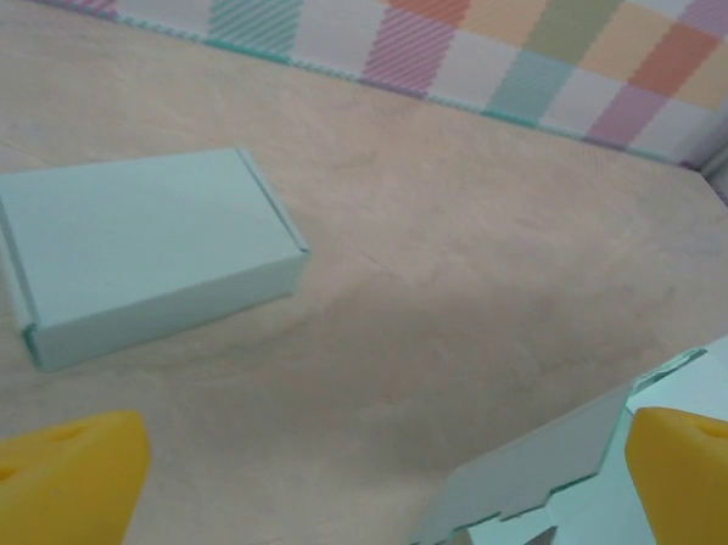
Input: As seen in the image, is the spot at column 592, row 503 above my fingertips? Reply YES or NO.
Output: NO
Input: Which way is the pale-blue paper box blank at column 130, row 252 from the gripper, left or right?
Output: left
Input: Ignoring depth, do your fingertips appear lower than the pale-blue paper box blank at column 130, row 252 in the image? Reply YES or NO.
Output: YES
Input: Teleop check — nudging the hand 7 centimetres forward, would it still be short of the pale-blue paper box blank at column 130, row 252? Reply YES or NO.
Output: YES
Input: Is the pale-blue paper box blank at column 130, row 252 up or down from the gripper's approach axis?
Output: down
